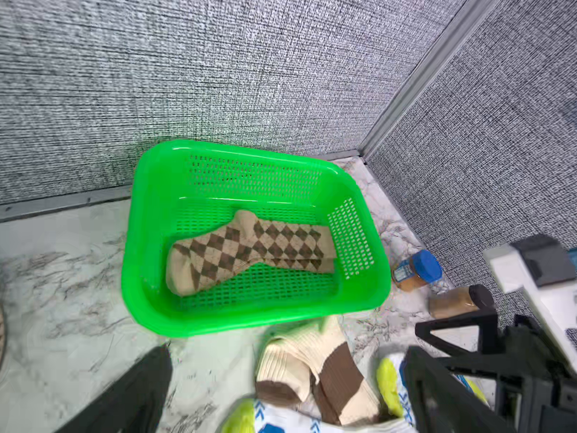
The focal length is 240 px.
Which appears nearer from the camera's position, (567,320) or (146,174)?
(567,320)

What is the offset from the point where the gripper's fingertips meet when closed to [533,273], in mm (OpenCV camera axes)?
(178, -14, 83)

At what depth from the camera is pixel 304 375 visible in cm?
34.5

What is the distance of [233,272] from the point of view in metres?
0.377

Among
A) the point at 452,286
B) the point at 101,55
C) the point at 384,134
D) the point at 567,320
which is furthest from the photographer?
the point at 384,134

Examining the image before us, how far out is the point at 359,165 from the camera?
68.0 centimetres

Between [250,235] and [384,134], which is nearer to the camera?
[250,235]

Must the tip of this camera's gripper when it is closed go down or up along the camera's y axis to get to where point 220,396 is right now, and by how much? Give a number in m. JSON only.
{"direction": "down", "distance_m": 0.164}

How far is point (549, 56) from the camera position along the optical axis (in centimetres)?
44.7

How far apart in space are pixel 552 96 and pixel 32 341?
2.805 ft

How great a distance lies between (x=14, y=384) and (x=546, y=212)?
84.7 cm

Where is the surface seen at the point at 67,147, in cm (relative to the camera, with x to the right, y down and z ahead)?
(-30.5, -8.9, 32.8)

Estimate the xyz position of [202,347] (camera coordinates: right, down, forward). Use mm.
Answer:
(-117, 166, 322)

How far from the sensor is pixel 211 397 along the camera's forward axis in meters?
0.301

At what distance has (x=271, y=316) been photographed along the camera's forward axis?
0.942 ft

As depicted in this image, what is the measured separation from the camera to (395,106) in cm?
65.0

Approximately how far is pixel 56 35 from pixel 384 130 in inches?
26.56

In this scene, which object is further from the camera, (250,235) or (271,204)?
(271,204)

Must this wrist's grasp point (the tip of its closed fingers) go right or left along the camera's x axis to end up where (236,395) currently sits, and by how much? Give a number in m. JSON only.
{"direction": "left", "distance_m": 0.067}

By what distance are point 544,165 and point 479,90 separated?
188mm

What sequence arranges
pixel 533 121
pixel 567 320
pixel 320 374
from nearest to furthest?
1. pixel 567 320
2. pixel 320 374
3. pixel 533 121

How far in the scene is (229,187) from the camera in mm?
437

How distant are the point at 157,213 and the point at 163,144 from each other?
0.303 feet

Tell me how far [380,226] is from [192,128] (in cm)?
45.2

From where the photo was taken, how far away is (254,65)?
1.246ft

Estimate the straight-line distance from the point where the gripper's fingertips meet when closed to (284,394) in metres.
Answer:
0.288

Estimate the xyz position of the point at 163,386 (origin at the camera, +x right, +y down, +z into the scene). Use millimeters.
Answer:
(-49, 63, 93)
